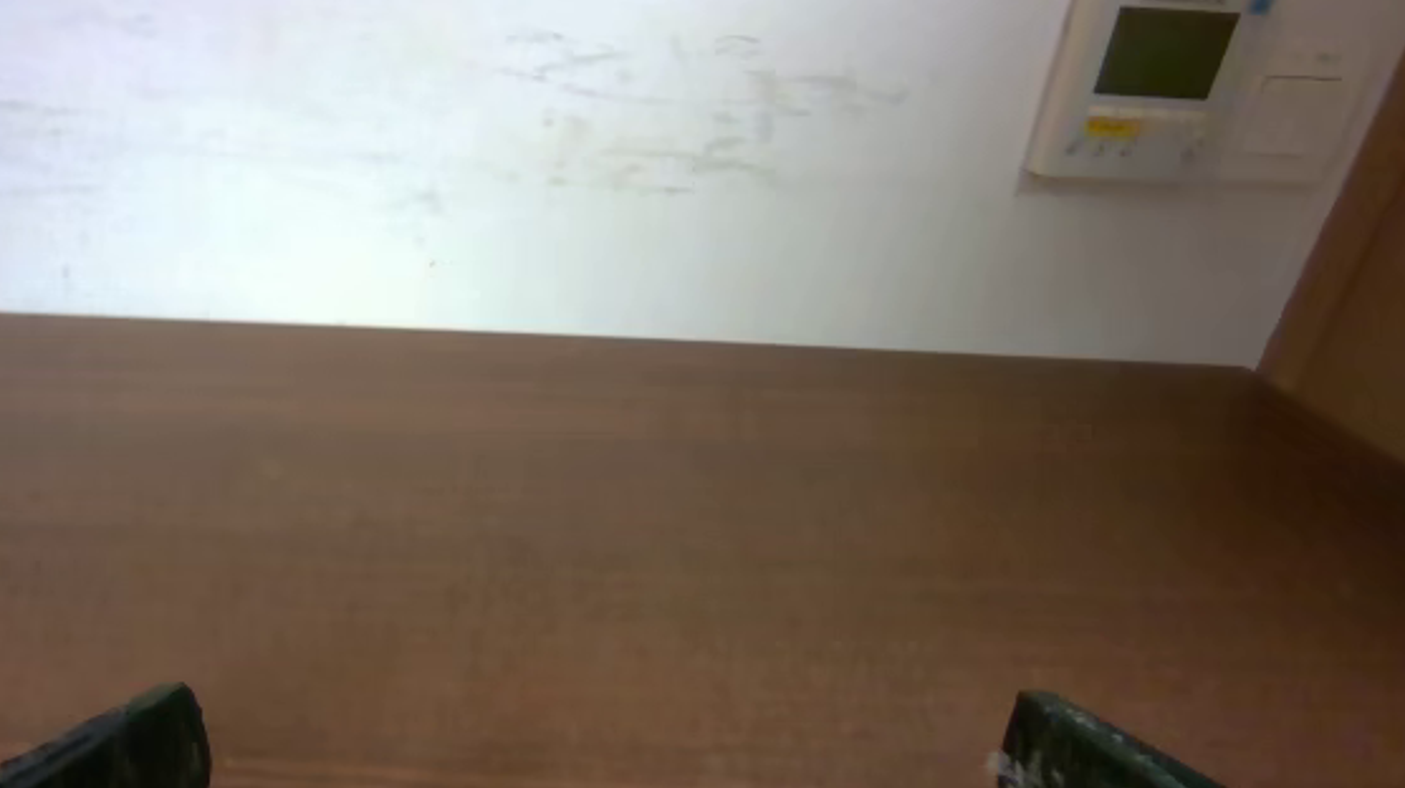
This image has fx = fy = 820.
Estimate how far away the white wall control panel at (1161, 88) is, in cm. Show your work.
Physical size ≈ 19.6 cm
Edges: (1049, 88), (1353, 88)
Apparent size = 1353 - 1049 = 304 px
Distance from the camera = focal length * physical size / apparent size = 820 * 19.6 / 304 = 52.9 cm
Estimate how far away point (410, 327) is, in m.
0.613
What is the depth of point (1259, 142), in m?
0.541
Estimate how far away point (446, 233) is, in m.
0.579
